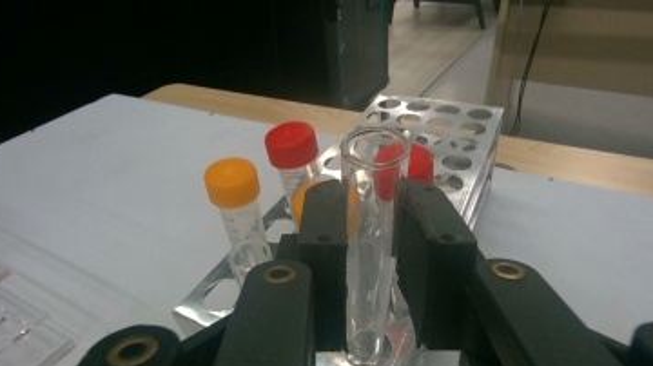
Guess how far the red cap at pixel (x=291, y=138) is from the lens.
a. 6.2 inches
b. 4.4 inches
a. 6.2 inches
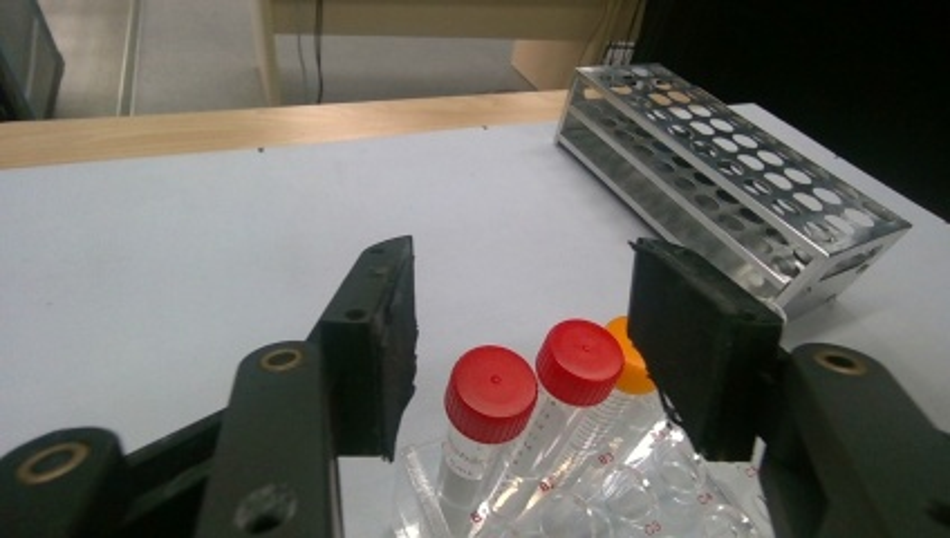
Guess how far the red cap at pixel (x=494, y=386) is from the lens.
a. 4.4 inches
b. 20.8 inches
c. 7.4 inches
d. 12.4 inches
a. 4.4 inches
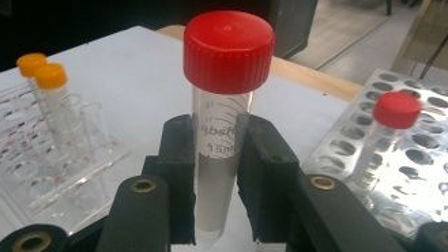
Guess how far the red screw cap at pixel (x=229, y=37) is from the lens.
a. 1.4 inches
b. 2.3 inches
b. 2.3 inches
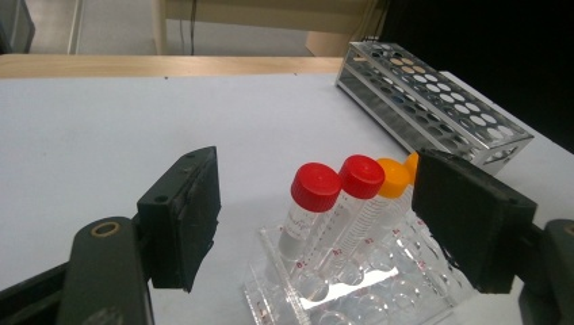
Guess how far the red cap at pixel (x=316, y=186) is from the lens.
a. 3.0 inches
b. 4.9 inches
b. 4.9 inches
